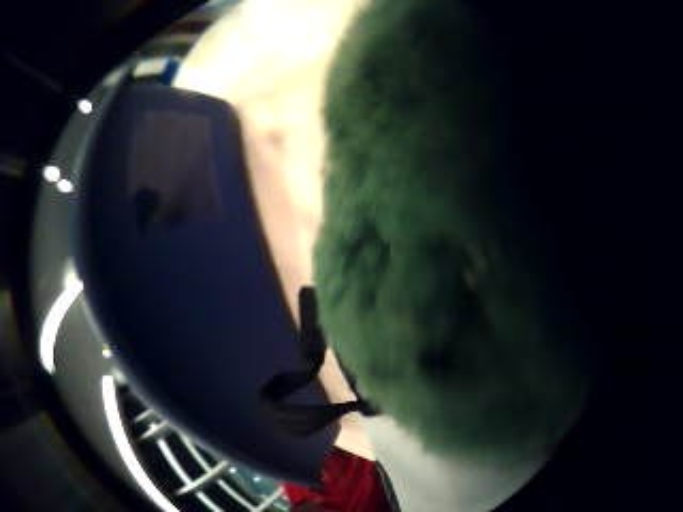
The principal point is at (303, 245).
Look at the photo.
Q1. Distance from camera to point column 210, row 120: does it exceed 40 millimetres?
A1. Yes.

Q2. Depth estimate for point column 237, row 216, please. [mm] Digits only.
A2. 86

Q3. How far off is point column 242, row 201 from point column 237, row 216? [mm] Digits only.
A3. 10

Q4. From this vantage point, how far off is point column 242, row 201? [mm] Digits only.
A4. 89

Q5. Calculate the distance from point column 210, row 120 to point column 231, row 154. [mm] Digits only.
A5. 23

